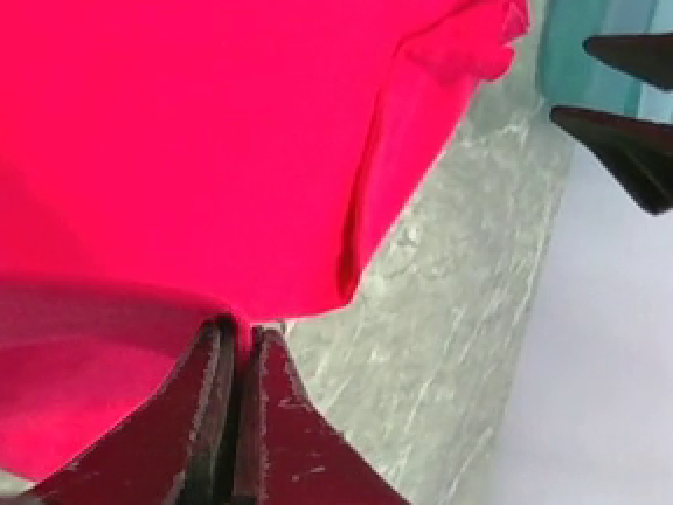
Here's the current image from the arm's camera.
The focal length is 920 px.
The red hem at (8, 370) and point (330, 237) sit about 22 centimetres from each other.
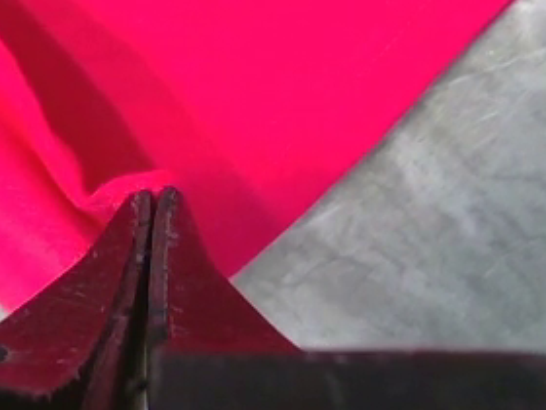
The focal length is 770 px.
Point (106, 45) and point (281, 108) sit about 4 centimetres from each other.
